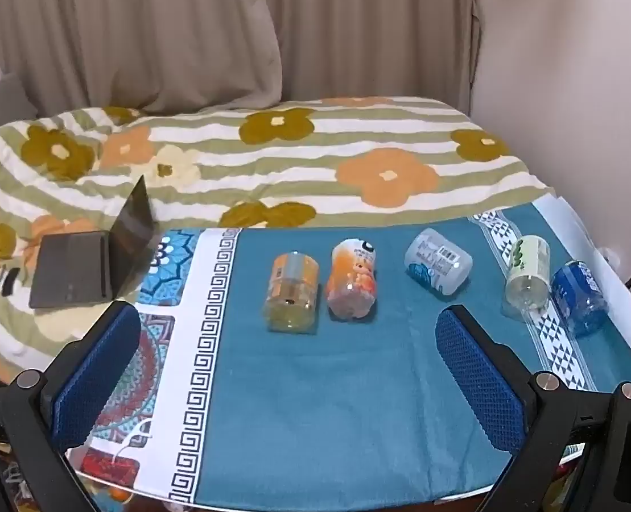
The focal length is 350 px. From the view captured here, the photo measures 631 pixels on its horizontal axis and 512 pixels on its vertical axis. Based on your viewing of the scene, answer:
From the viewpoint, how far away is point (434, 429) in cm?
32.3

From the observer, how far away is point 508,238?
0.518m

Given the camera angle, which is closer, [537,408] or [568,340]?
[537,408]

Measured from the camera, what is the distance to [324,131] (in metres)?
1.129

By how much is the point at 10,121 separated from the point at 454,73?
2098mm

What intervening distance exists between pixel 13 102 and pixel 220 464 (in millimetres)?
1705

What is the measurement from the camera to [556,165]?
38.34 inches

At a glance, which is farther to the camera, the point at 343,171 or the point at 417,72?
the point at 417,72

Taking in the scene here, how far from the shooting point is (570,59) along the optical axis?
0.758m

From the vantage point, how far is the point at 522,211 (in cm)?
56.7

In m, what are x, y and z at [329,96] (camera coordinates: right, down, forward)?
(0.070, -0.723, 1.480)

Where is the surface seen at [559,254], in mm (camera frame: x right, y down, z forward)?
(405, 13, 482)

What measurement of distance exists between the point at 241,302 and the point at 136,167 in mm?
858

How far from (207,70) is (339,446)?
1430mm

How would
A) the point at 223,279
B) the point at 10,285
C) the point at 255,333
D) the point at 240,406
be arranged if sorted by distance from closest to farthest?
1. the point at 240,406
2. the point at 255,333
3. the point at 223,279
4. the point at 10,285

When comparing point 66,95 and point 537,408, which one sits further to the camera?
point 66,95

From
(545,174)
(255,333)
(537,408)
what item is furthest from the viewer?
(545,174)

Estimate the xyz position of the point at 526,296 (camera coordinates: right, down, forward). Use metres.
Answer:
(0.270, 0.061, 0.392)

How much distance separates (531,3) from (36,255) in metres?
1.791

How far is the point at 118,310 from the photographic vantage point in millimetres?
97

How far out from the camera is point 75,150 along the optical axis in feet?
3.460

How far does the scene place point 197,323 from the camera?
1.399 ft

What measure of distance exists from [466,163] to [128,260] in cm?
100.8
